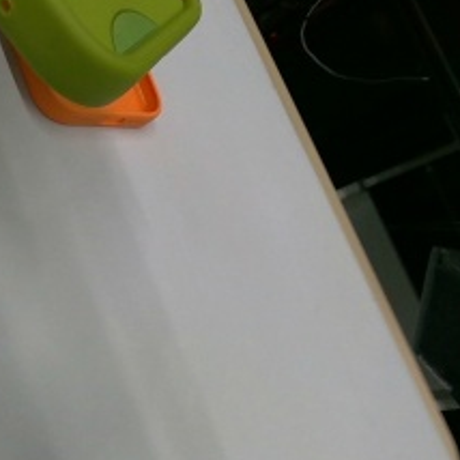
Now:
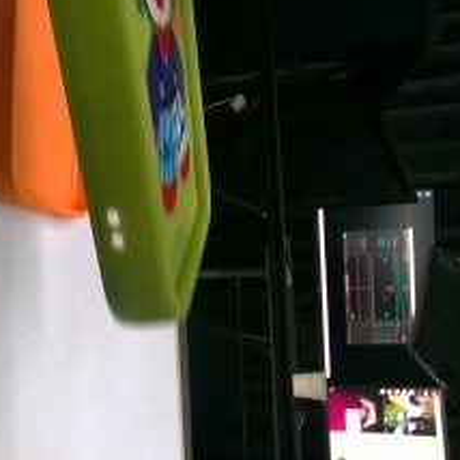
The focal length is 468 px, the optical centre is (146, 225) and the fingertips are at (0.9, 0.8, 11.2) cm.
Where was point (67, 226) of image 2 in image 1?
[148, 133]
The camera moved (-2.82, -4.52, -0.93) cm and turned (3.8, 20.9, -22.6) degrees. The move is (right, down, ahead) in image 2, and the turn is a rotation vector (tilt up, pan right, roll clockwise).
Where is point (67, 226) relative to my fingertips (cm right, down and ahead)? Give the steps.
In image 1: (148, 133)
Lens distortion: small
With the camera's turn undone = (148, 133) rotated by (-3.8, -20.9, 22.6) degrees = (7, 134)
Shift in y = 134 - 226 = -92 px
Pixels from centre = 134 - 225 = -91 px
Depth = (focal length · move down - pixels from centre · move ahead) / shift = (468 · (-4.52) - (-91) · (-0.93)) / (-92) = (-2115.36 - 84.63) / (-92) = -2199.99 / (-92) = 23.9 cm
Right of the camera = (x - centre x) · depth / focal length = (67 - 146) · 23.9 / 468 = -4.0 cm
Down from the camera = (y - centre y) · depth / focal length = (226 - 225) · 23.9 / 468 = 0.1 cm
From the fingertips = (right, down, depth) - fingertips = (-4.0, 0.1, 23.9) - (0.9, 0.8, 11.2) = (-4.9, -0.7, 12.7) cm
Between the fingers? no
